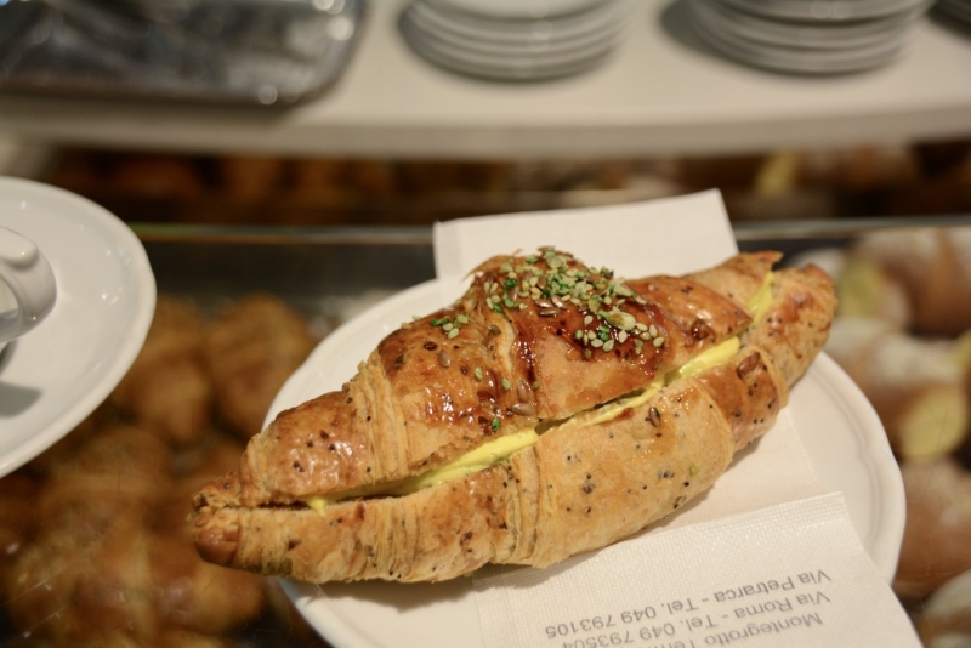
The camera sees the yellow cream filling at a depth of 9 in.
The length of the yellow cream filling is about 5 in.
Taking its longest dimension, the croissant at column 523, row 422 measures about 6 in.
